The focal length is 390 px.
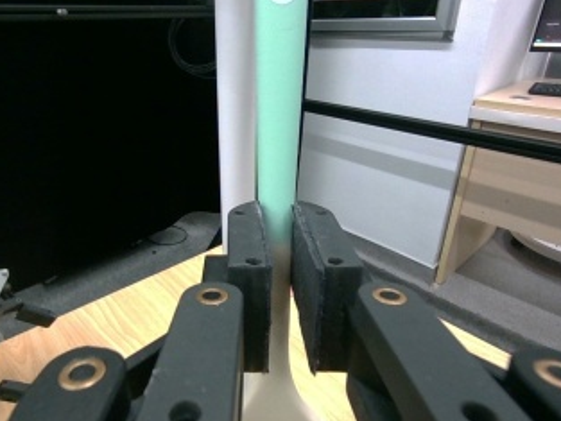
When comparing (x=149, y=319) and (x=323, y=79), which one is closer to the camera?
(x=149, y=319)

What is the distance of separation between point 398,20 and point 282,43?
149.9 centimetres

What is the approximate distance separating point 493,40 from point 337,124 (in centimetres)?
62.6

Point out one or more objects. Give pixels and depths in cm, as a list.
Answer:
- teal handle (280, 103): 8.8 cm
- white pole (235, 103): 17.9 cm

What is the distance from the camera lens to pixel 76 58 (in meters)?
1.266

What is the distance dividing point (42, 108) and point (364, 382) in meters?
1.471

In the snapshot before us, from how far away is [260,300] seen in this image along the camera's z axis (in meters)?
0.077

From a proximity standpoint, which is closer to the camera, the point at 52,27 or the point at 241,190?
the point at 241,190

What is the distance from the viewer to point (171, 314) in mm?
559

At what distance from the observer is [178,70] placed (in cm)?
157.5

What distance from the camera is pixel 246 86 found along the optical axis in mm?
175

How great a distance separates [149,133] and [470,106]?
118.9cm

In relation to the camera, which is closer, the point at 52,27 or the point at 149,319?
the point at 149,319

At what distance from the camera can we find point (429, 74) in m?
1.391

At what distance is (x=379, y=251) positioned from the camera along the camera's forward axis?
5.853ft

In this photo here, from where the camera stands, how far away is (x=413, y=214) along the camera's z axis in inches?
63.45

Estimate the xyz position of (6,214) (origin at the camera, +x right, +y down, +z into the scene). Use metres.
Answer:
(-0.955, 0.012, 1.266)

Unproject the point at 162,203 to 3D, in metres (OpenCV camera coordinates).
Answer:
(-0.544, -0.033, 1.747)
